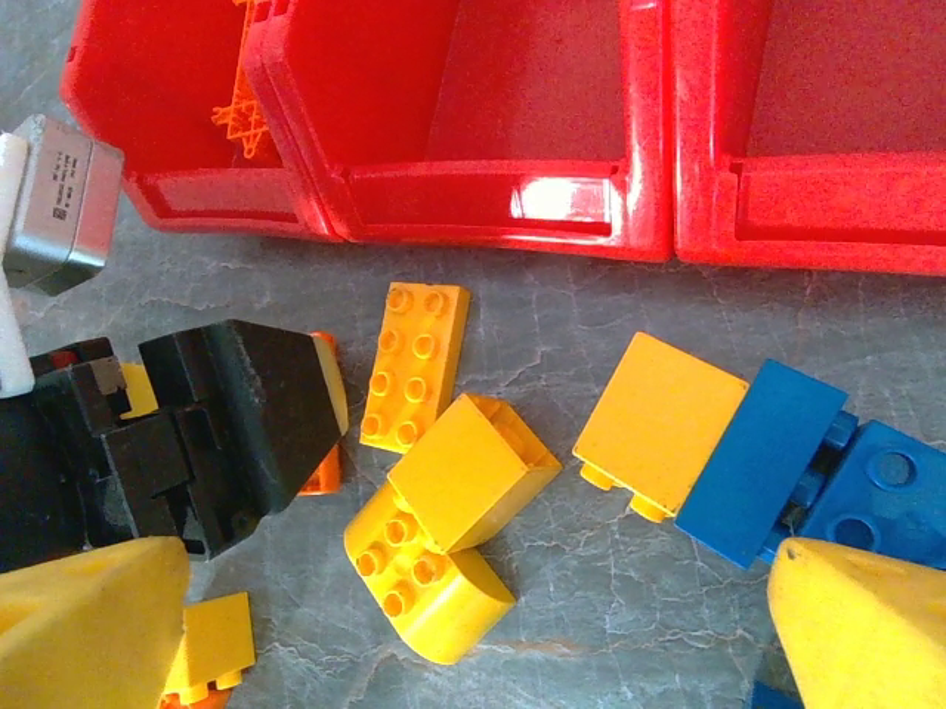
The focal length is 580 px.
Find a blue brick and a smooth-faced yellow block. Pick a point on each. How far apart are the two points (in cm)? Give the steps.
Blue brick: pixel (787, 414), depth ≈ 13.7 cm
Smooth-faced yellow block: pixel (658, 421), depth ≈ 15.0 cm
Offset in the image plane ≈ 2.7 cm
Depth offset = 15.0 - 13.7 = 1.3 cm
Total distance = sqrt(offset in the image plane^2 + depth offset^2) = sqrt(2.7^2 + 1.3^2) = 3.0 cm
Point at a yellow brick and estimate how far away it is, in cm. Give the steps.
Pixel: (424, 316)
Edge pixels: (399, 451), (430, 285)
Span in the image = sqrt((430 - 399)^2 + (451 - 285)^2) = 169 px
Real span ≈ 6.1 cm
Distance from the camera = focal length * real span / span in the image = 580 * 6.1 / 169 = 20.9 cm
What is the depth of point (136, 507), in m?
0.14
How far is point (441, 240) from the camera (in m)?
0.19
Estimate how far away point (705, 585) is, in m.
0.17
